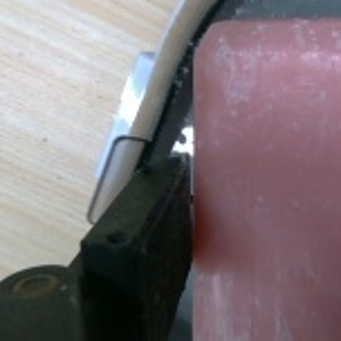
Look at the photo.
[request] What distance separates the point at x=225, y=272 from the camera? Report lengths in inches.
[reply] It's about 3.3in away.
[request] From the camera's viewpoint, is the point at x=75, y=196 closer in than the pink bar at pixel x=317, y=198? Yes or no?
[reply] No.
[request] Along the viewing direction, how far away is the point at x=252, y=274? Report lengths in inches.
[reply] About 3.2in.
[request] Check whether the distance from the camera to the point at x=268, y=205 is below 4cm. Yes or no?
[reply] No.
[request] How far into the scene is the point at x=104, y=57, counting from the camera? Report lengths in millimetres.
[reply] Close to 172mm.
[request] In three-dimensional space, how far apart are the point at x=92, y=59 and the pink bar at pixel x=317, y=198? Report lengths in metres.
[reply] Estimated: 0.116m.
